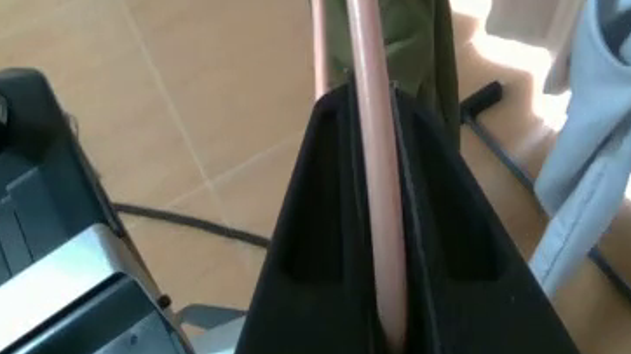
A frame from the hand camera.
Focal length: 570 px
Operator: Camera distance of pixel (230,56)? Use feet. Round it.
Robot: 5 feet
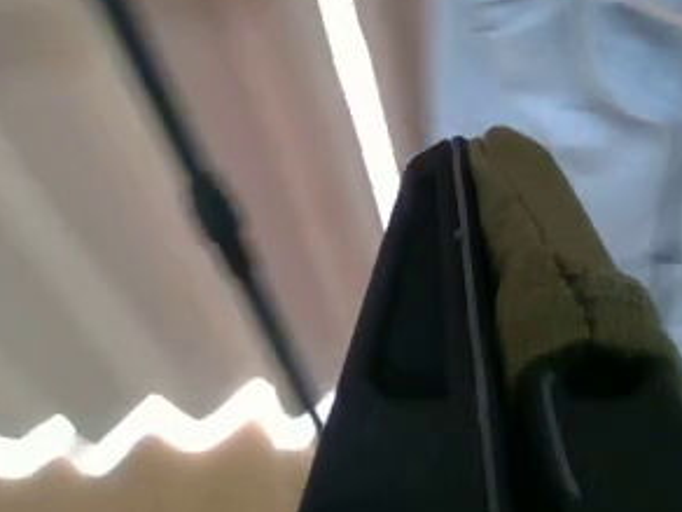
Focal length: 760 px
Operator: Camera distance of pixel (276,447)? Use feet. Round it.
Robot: 4 feet
